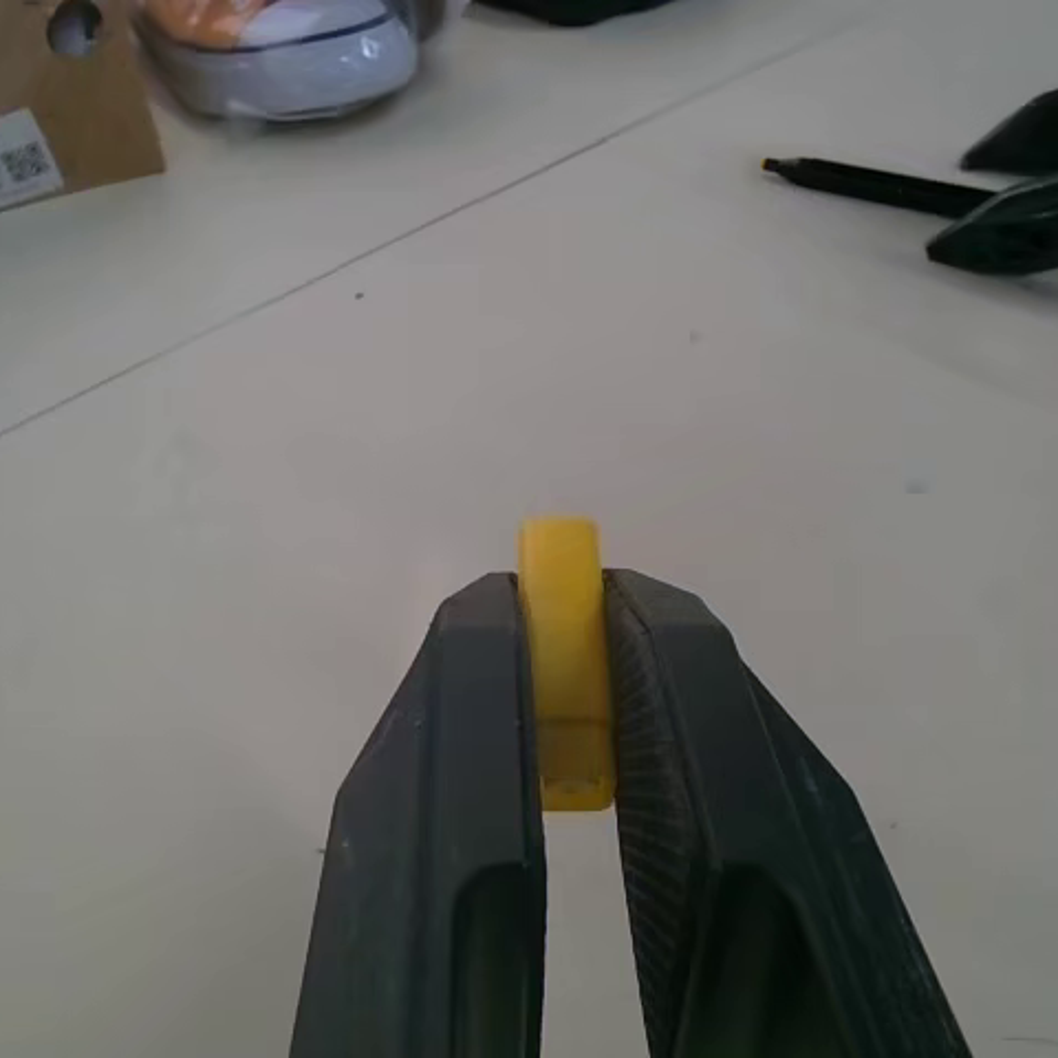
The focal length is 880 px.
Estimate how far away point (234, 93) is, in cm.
37.8
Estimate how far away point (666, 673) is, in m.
0.072
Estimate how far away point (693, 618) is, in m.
0.080
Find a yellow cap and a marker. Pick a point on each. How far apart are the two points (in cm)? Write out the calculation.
Yellow cap: pixel (560, 552), depth ≈ 9.5 cm
Marker: pixel (865, 186), depth ≈ 30.4 cm
Gap in the image plane ≈ 17.7 cm
Depth gap = 30.4 − 9.5 = 20.9 cm
Straight-line distance = √(gap in the image plane² + depth gap²) = √(17.7² + 20.9²) = 27.4 cm
